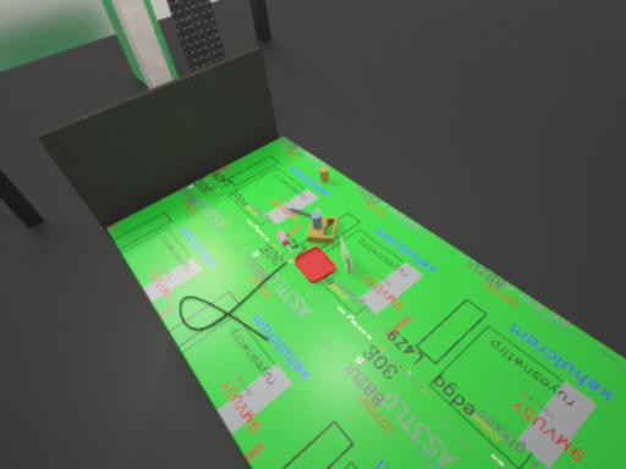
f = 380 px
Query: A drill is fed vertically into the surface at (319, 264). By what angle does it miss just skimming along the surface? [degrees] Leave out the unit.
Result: 89
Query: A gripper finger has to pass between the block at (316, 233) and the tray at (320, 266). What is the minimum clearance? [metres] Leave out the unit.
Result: 0.02
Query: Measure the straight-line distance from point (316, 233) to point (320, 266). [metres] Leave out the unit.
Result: 0.10
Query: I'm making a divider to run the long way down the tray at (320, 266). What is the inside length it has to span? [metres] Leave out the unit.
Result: 0.09
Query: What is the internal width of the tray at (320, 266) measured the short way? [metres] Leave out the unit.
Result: 0.07
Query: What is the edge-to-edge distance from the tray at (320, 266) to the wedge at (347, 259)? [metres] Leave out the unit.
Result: 0.02
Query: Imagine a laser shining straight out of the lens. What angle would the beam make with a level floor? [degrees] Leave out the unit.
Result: 47
